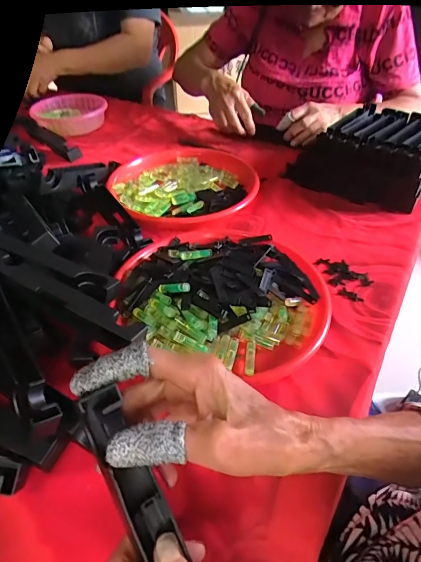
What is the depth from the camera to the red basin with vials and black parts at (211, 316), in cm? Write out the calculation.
Edges: (115, 305), (330, 305)
Actual size across the line of sight ≈ 25.5 cm
Apparent size = 330 - 115 = 215 px
Focal length ≈ 390 px
Depth = focal length * actual size / apparent size = 390 * 25.5 / 215 = 46.3 cm
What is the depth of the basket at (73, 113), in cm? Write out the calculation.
Edges: (29, 115), (104, 115)
Actual size across the line of sight ≈ 17.4 cm
Apparent size = 104 - 29 = 75 px
Depth = focal length * actual size / apparent size = 390 * 17.4 / 75 = 90.5 cm
